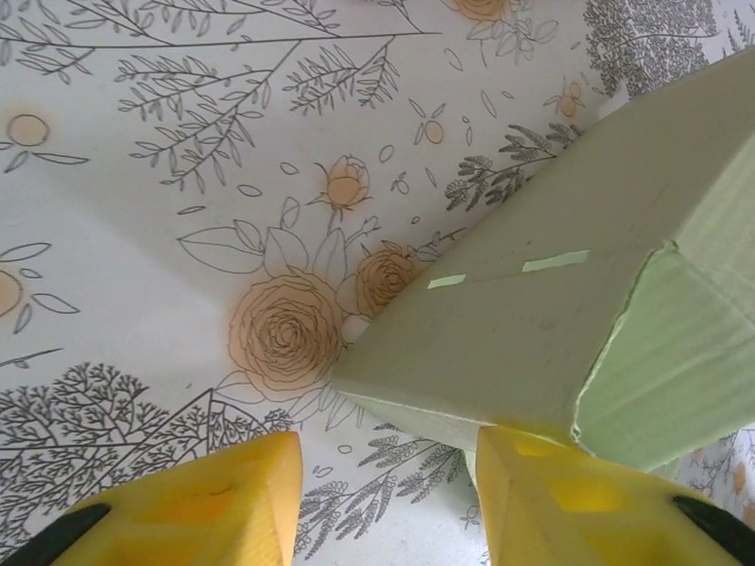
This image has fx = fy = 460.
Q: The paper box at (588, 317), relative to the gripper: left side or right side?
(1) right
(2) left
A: 1
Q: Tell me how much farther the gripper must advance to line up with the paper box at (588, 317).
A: 1.2 cm
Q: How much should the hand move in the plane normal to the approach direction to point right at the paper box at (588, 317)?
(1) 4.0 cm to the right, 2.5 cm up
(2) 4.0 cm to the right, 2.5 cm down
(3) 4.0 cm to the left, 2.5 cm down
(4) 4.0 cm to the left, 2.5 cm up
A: 1
